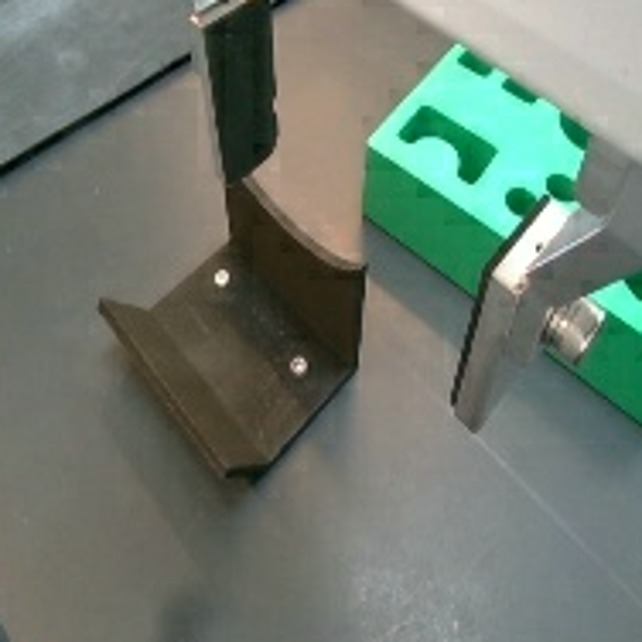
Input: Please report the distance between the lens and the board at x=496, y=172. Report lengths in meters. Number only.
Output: 0.358
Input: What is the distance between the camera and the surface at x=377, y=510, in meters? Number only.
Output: 0.297
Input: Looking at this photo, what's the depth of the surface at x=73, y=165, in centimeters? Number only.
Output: 43.1
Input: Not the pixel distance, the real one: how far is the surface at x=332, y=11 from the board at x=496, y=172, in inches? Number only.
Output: 10.5
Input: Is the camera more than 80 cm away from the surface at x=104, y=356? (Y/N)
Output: N
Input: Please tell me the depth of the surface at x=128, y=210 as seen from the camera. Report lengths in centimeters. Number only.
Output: 40.8
